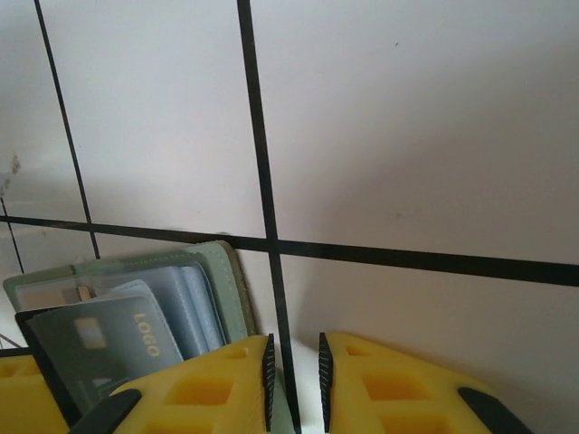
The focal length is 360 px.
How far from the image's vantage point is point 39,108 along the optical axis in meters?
0.15

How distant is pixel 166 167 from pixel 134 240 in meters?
0.04

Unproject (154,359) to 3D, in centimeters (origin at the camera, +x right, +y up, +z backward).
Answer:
(-4.3, -4.4, -11.2)

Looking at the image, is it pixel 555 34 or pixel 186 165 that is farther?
pixel 186 165

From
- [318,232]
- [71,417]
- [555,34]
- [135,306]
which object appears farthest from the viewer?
[71,417]

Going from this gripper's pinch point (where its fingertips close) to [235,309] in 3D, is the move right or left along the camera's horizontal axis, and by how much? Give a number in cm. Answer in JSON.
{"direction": "left", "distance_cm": 1.8}

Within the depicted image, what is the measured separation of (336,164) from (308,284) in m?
0.03

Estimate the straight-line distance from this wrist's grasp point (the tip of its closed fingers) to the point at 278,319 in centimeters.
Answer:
1.2

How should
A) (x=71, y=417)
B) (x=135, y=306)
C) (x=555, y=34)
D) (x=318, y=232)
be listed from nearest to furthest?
(x=555, y=34) < (x=318, y=232) < (x=135, y=306) < (x=71, y=417)

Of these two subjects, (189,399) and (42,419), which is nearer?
(189,399)

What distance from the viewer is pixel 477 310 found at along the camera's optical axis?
0.230 ft

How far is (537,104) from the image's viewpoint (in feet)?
0.19

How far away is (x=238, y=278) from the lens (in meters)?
0.10

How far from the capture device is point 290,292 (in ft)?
0.32

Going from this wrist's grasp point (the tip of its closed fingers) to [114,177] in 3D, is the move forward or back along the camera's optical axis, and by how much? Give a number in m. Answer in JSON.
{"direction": "forward", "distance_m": 0.040}

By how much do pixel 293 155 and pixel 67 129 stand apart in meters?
0.11

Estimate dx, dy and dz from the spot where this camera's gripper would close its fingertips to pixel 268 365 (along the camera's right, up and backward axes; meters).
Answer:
(-0.007, -0.001, 0.007)

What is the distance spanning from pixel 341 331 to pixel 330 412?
0.02 metres

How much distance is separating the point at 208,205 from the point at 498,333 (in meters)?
0.08

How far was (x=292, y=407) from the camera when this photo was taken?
0.11m

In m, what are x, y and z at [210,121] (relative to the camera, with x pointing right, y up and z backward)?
(-0.022, 0.027, -0.098)

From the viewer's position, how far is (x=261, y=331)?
0.11 meters

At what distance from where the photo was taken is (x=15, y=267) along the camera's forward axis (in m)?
0.22

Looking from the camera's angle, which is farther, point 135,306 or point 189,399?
point 135,306

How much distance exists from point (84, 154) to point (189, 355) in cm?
9.1

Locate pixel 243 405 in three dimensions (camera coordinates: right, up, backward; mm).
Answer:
(-8, -31, -60)

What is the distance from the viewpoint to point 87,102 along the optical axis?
0.13 metres
